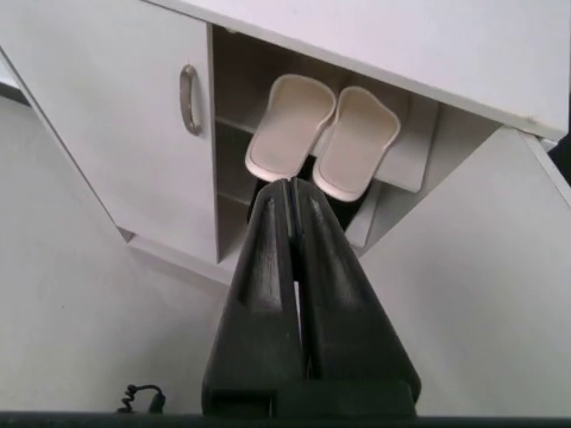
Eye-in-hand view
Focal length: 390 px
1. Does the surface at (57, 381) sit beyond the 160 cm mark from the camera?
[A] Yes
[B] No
B
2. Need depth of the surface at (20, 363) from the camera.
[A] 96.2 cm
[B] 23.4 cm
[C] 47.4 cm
A
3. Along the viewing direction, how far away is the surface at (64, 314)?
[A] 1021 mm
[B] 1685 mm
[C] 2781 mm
A
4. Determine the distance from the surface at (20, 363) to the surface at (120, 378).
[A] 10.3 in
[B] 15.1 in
A
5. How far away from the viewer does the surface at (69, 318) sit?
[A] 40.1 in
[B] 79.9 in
A
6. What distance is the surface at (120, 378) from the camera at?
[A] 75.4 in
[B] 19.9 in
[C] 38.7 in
C
